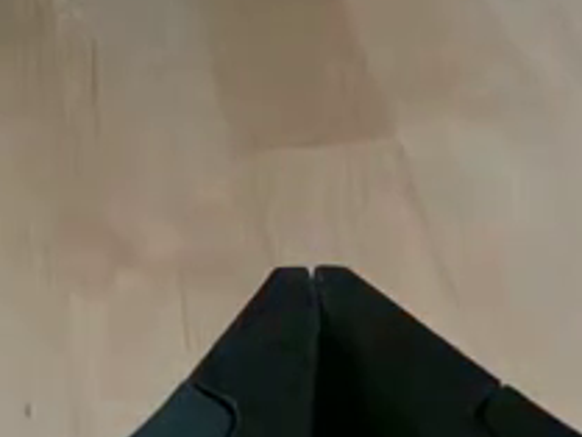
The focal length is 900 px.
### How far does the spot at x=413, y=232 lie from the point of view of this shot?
24.5 cm

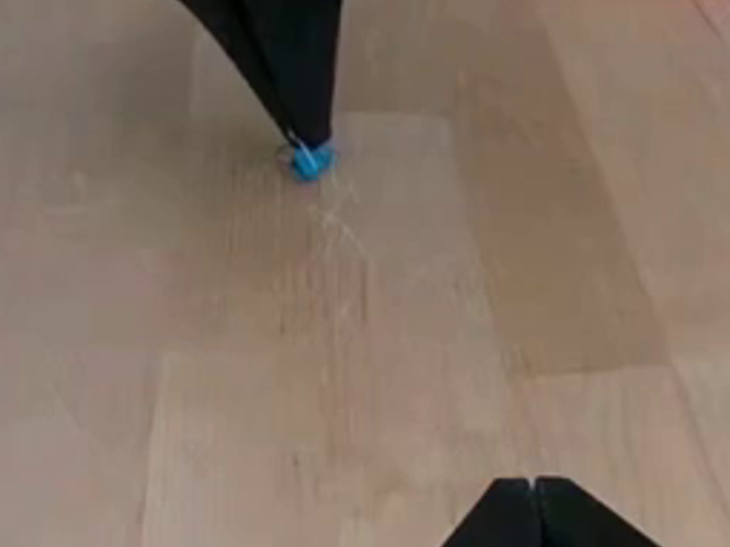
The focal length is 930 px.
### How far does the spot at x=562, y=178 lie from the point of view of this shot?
31.7 cm

